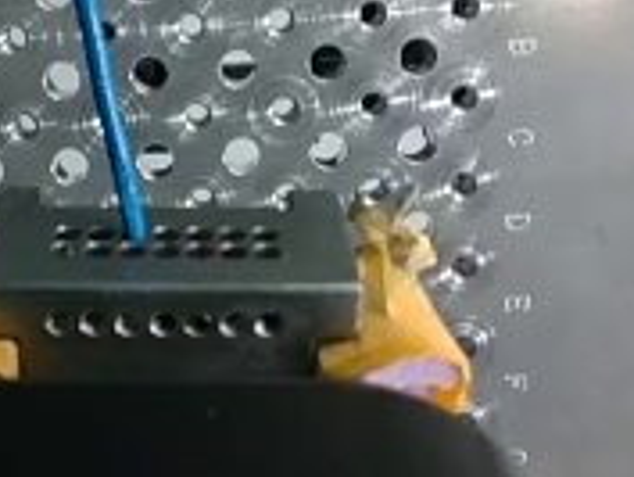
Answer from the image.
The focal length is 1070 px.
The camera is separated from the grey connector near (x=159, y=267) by 123 millimetres.
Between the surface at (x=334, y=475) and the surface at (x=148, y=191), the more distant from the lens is the surface at (x=148, y=191).
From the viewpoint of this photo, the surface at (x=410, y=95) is 251 millimetres away.
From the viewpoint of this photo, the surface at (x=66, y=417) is 85 millimetres away.
